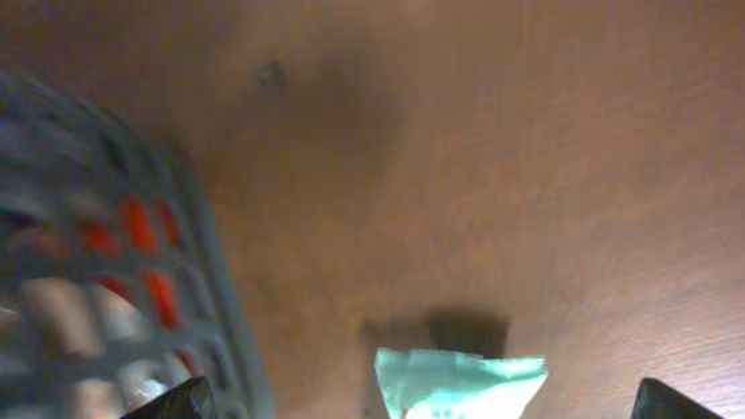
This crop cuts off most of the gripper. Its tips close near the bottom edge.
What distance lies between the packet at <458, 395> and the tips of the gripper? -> From the end effector fingertips to the packet at <458, 395> it is 10.9 cm.
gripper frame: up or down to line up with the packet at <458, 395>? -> To aim directly at the packet at <458, 395>, the end effector must shift, in its own frame, down.
